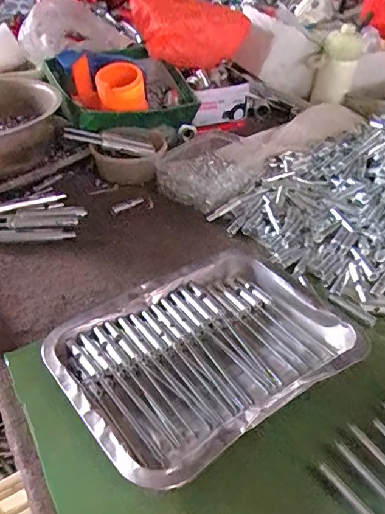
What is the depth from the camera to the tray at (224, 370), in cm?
39.7
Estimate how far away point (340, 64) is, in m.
0.782
